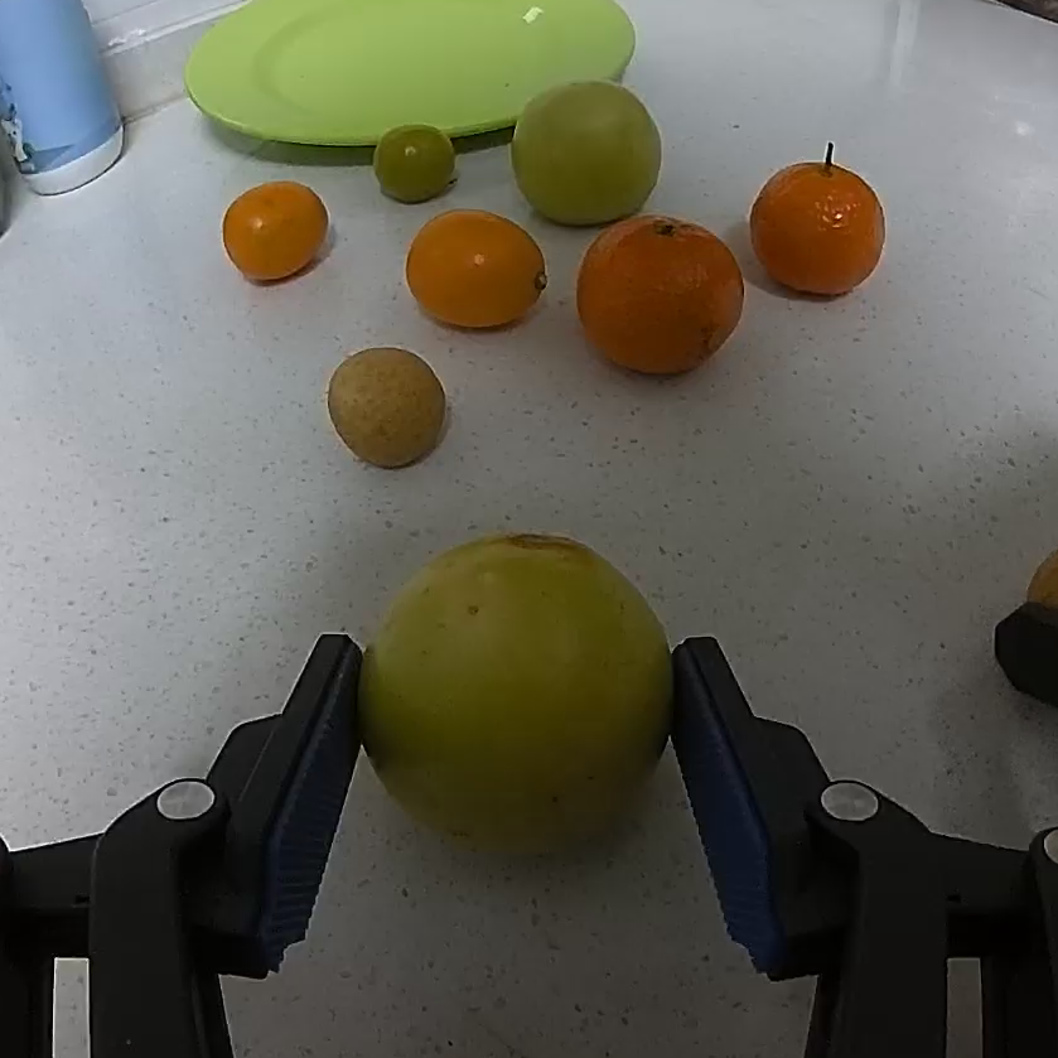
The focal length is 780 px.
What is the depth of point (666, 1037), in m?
0.096
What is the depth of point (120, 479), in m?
0.186
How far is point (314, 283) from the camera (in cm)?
23.8
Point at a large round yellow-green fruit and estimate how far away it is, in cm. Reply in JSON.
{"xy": [513, 696], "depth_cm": 9.4}
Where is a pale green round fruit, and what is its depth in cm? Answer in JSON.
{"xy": [584, 145], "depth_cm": 22.3}
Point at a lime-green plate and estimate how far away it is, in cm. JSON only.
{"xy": [450, 42], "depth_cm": 37.1}
